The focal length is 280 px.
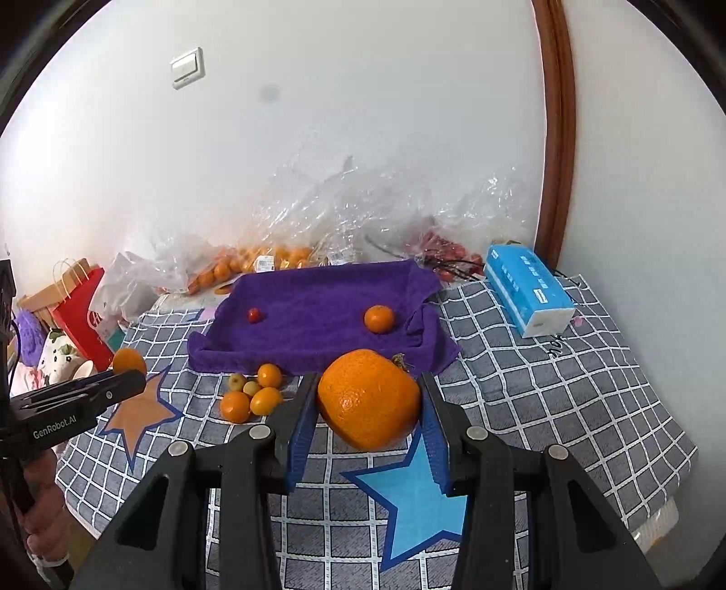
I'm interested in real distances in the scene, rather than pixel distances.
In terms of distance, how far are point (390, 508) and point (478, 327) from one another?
0.878 feet

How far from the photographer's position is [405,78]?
40.1cm

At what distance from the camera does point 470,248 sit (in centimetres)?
50.9

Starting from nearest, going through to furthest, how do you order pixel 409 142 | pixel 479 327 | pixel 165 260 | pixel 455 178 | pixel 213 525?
pixel 213 525
pixel 479 327
pixel 165 260
pixel 409 142
pixel 455 178

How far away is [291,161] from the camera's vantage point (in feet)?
1.673

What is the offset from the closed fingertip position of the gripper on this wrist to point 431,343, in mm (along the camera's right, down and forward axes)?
(75, 5, 199)

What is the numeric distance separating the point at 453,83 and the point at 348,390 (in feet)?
1.941

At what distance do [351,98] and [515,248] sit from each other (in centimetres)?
41.5

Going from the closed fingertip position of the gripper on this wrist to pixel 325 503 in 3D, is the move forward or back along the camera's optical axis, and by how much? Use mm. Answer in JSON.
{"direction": "forward", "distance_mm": 86}

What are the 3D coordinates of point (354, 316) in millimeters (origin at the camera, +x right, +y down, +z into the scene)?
(-22, 11, 427)

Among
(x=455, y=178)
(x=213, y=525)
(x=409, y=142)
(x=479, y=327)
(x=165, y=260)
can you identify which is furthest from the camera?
(x=455, y=178)

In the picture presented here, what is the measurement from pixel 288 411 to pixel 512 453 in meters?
0.074

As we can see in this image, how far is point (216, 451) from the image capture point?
68mm

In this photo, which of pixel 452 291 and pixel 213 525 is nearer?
pixel 213 525

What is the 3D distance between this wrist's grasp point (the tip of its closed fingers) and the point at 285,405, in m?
0.049

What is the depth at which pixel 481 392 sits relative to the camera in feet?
0.937

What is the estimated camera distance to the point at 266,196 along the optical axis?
489mm

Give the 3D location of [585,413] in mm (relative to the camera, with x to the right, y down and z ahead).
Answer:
(257, 123, 240)

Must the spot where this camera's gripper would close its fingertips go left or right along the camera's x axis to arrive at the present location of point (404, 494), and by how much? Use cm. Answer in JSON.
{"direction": "right", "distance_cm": 3.3}

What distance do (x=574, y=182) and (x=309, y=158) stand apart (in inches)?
22.78

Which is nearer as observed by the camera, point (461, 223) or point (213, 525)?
point (213, 525)

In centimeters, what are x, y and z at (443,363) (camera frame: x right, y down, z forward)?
(9.3, 6.7, 33.3)

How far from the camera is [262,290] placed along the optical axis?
1.604 feet

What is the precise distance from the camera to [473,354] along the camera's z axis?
1.140 ft

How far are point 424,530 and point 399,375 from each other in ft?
0.647

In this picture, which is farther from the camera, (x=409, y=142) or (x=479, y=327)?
(x=409, y=142)

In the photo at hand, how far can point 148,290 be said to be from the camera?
58.8cm
